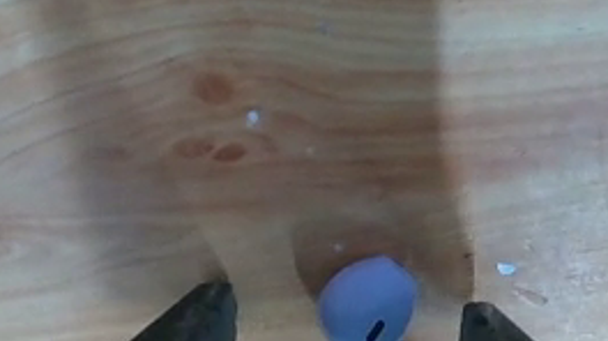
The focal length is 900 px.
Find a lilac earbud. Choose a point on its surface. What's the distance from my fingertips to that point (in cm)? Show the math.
Where the fingertips would meet: pixel (339, 314), depth ~ 14.9 cm
Lilac earbud: pixel (367, 302), depth ~ 14.5 cm
Ahead = object depth - fingertip depth = 14.5 - 14.9 = -0.4 cm
Right of the fingertips ~ 0.5 cm
Down from the fingertips ~ -0.2 cm
Straight-line distance = sqrt(ahead**2 + right**2 + down**2) = sqrt((-0.4)**2 + 0.5**2 + (-0.2)**2) = 0.7 cm
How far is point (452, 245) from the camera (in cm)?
14.4
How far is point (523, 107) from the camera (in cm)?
12.6
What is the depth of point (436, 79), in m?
0.122
